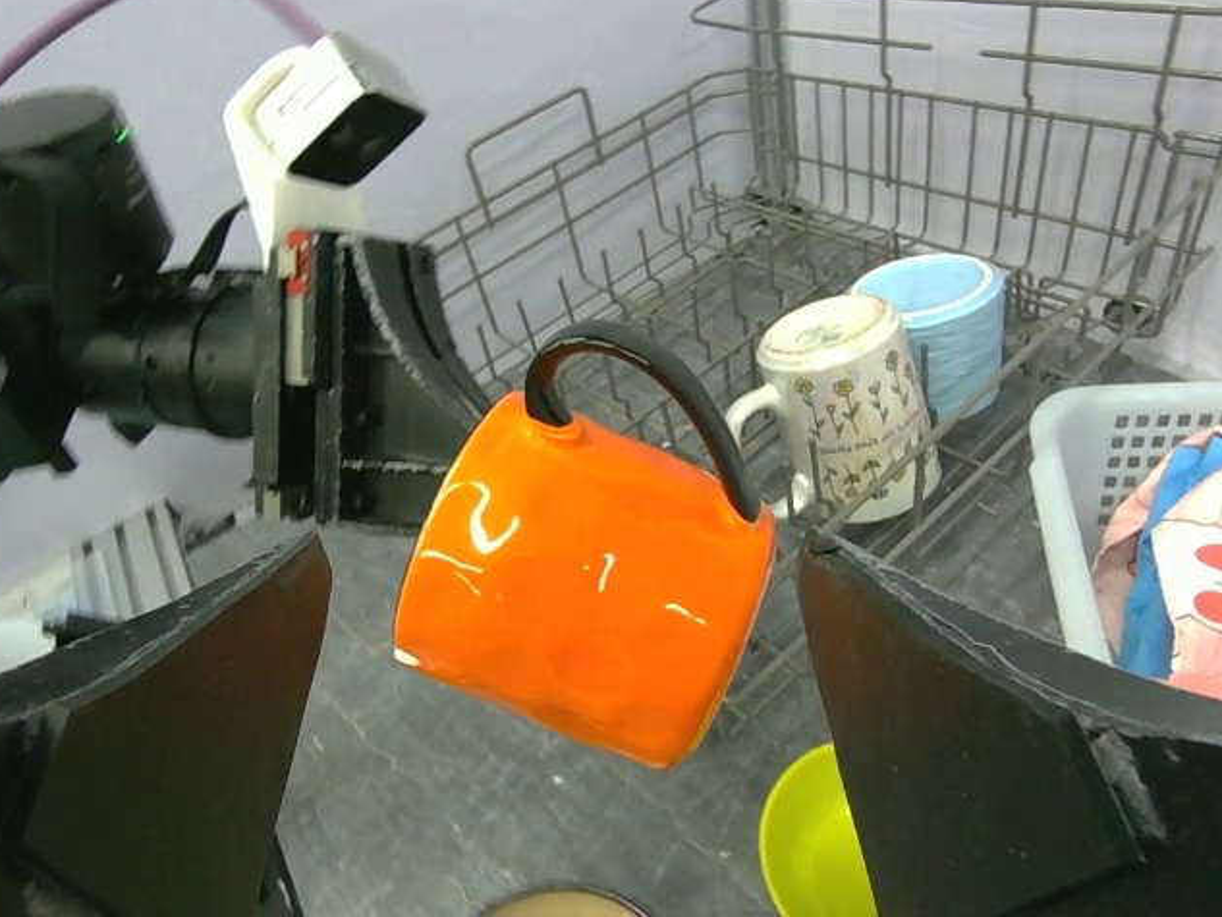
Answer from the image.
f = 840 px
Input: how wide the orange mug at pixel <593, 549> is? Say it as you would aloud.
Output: eight centimetres
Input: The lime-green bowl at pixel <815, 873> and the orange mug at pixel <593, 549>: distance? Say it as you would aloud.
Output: thirty-one centimetres
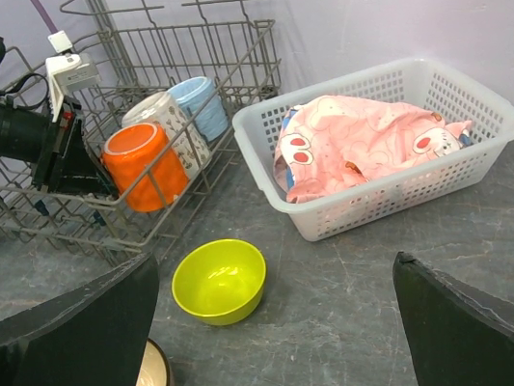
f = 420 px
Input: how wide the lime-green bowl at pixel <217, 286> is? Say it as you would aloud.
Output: eleven centimetres
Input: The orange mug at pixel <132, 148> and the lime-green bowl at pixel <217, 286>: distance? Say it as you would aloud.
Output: twenty centimetres
